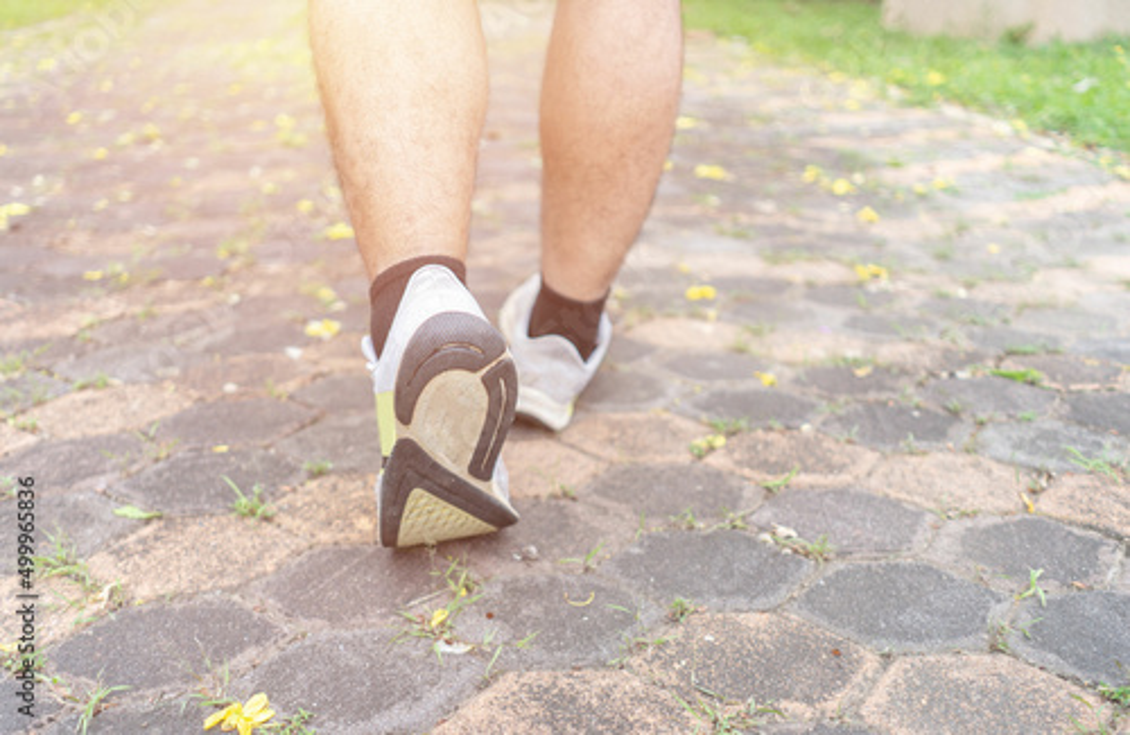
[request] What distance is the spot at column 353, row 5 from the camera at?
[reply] The range from the camera to the spot at column 353, row 5 is 1.137 m.
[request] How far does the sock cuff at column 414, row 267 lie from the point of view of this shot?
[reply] The distance from the camera to the sock cuff at column 414, row 267 is 1.115 m.
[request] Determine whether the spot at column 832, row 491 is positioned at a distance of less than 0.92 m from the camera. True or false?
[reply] False
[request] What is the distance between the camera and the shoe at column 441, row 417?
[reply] In camera coordinates, the shoe at column 441, row 417 has a depth of 1.082 m.
